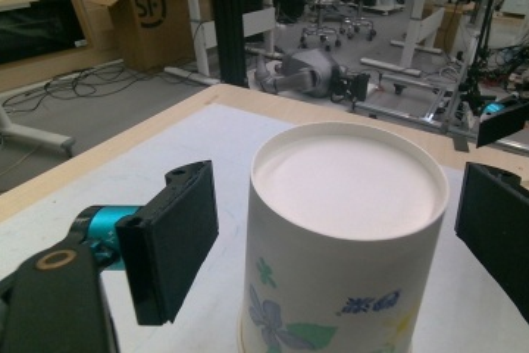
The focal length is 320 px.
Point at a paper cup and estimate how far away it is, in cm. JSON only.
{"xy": [350, 189], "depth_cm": 8.8}
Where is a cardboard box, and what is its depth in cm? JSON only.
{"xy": [149, 21], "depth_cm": 206.5}
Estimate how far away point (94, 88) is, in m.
1.978
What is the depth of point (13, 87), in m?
1.909
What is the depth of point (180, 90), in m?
2.014
